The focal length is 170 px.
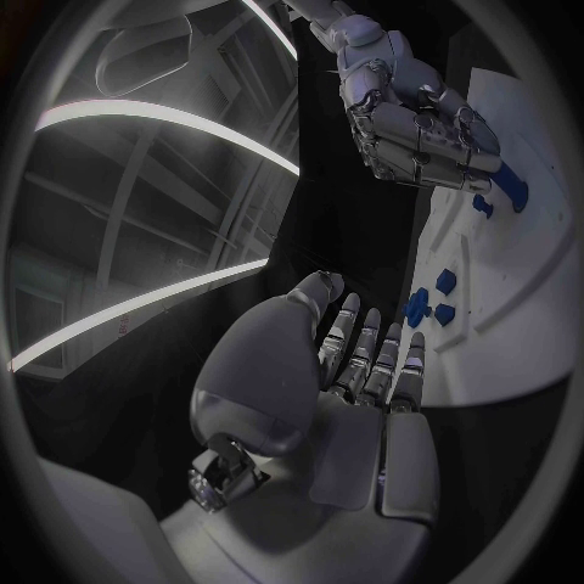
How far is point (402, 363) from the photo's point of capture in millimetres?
197

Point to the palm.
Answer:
(353, 378)
